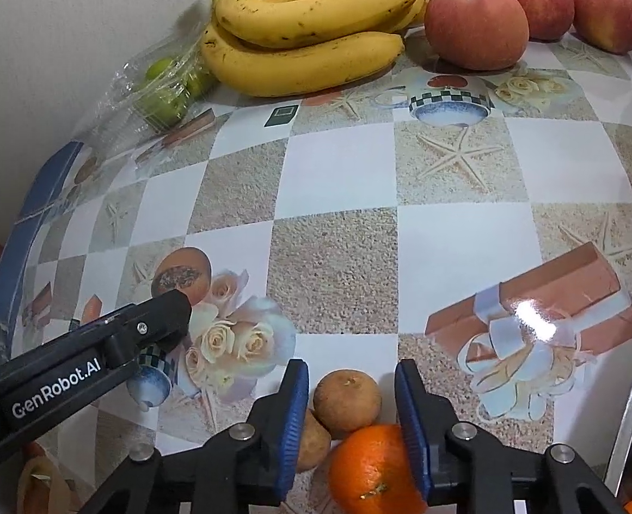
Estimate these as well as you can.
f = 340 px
closest between the spot at column 480, row 275 and the spot at column 116, row 462: spot at column 480, row 275
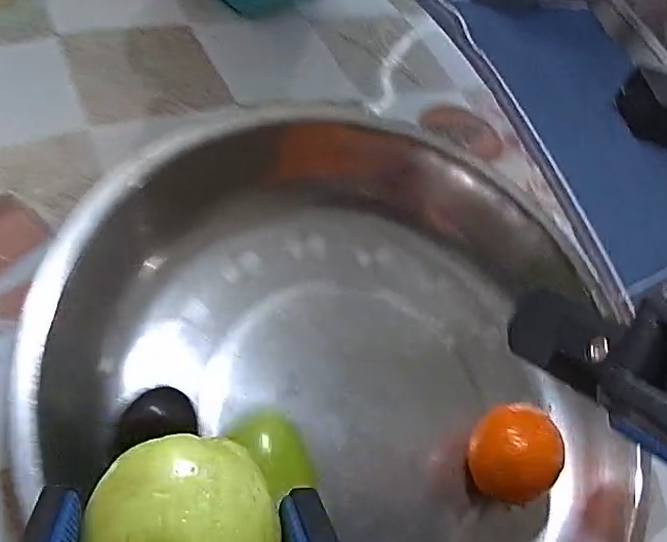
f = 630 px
closest between the spot at column 554, row 74 and the spot at column 228, row 160: spot at column 228, row 160
